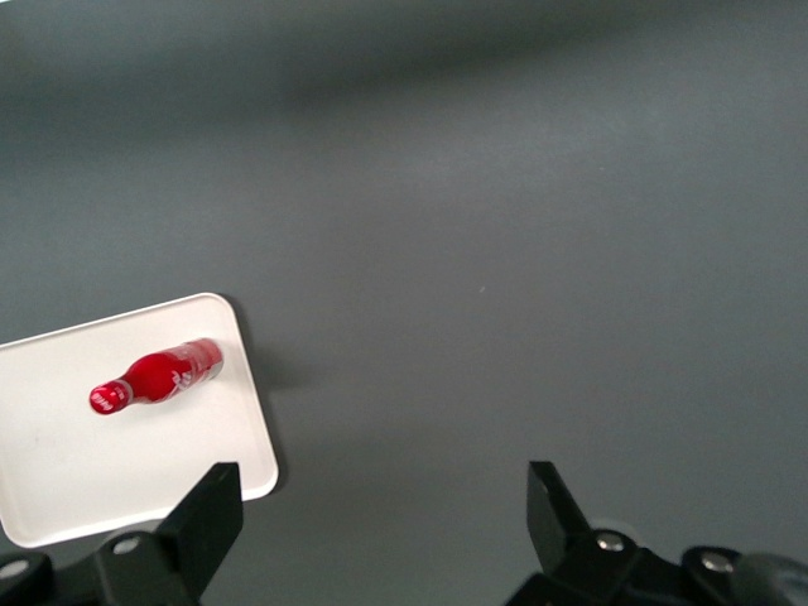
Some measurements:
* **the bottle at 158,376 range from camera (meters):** 0.48
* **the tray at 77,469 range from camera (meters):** 0.62
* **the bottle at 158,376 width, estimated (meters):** 0.05
